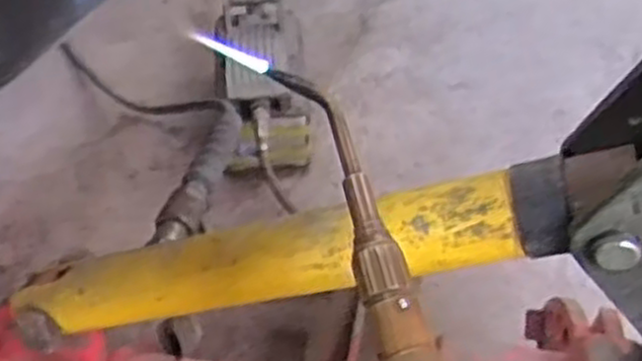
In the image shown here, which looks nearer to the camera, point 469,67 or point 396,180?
point 396,180

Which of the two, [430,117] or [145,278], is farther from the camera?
[430,117]

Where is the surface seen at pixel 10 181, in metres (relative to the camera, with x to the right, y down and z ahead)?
(-0.467, 0.002, 1.185)

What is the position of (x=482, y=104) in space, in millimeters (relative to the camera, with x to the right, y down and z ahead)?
(261, -124, 1270)

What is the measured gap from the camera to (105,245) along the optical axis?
1103 millimetres

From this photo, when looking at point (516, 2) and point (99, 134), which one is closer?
point (99, 134)

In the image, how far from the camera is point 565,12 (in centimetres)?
144.5

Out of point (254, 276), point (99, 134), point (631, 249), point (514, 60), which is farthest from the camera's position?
point (514, 60)

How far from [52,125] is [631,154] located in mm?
1013

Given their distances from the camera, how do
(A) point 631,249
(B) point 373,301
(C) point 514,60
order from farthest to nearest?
1. (C) point 514,60
2. (A) point 631,249
3. (B) point 373,301

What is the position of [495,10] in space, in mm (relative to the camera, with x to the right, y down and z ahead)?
(346, -338, 1559)

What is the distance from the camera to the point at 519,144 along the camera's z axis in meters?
1.162

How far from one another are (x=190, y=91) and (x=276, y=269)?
767mm

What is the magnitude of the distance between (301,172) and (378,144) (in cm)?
22.8

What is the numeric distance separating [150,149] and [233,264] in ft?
2.266

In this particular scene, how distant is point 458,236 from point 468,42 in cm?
110.5

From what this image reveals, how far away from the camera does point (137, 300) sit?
592 millimetres

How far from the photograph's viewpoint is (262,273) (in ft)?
1.769

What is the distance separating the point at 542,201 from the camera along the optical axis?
44.3 centimetres

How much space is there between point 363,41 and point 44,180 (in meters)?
0.587

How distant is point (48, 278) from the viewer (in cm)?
63.8

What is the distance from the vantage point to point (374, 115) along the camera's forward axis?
1352 mm

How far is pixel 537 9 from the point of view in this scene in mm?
1500
